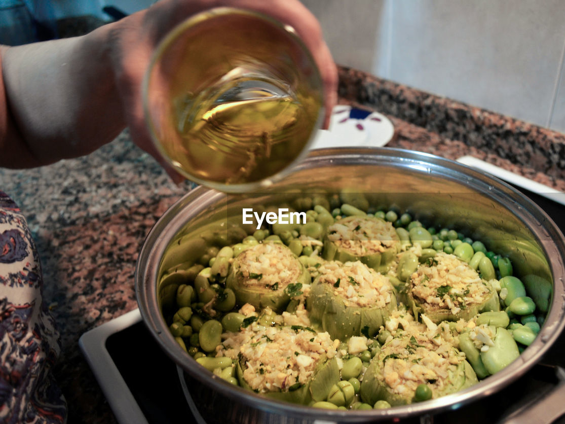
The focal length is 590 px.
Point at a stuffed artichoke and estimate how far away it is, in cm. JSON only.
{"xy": [416, 370], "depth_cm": 34.9}
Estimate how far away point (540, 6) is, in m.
0.497
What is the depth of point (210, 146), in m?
0.325
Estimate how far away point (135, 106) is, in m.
0.297
